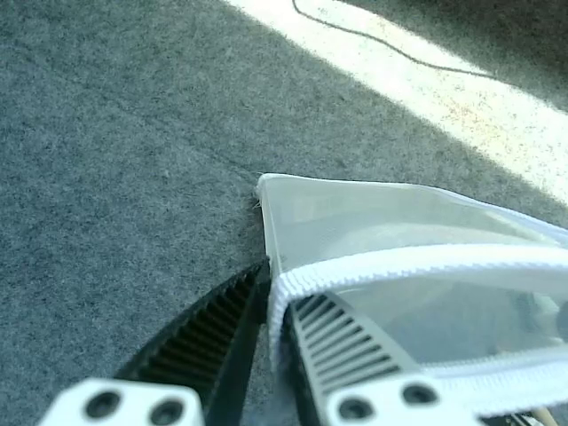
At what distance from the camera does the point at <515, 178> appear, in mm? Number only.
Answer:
320
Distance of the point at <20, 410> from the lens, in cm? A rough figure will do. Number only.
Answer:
28
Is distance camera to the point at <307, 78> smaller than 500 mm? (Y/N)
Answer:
Y
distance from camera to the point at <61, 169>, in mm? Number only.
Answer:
308
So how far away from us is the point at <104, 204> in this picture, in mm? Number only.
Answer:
305
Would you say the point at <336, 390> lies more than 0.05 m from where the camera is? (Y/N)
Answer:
Y
